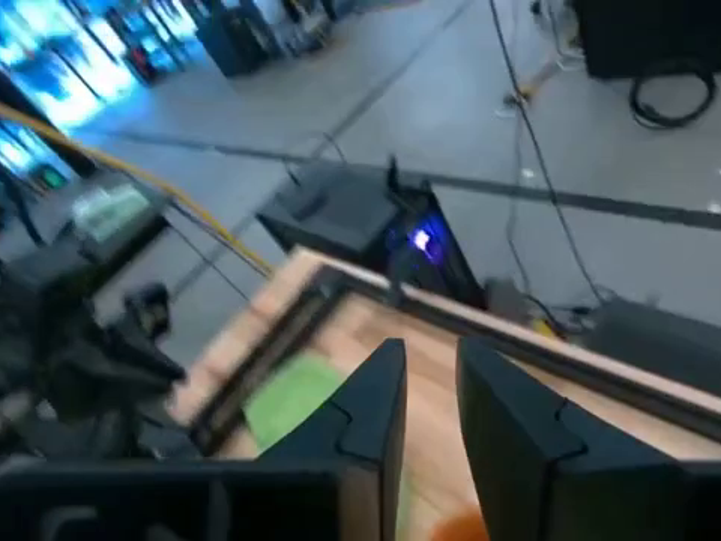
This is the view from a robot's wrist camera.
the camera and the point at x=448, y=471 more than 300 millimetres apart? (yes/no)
yes
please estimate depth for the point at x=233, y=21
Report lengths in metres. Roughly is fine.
Depth: 4.87 metres.
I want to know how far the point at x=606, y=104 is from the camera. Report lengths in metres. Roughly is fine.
It's 2.25 metres away.
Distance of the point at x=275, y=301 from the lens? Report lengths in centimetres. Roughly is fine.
That's 82 centimetres.
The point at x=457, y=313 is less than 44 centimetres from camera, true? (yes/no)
no
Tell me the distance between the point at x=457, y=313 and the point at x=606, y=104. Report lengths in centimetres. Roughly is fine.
Roughly 212 centimetres in a straight line.
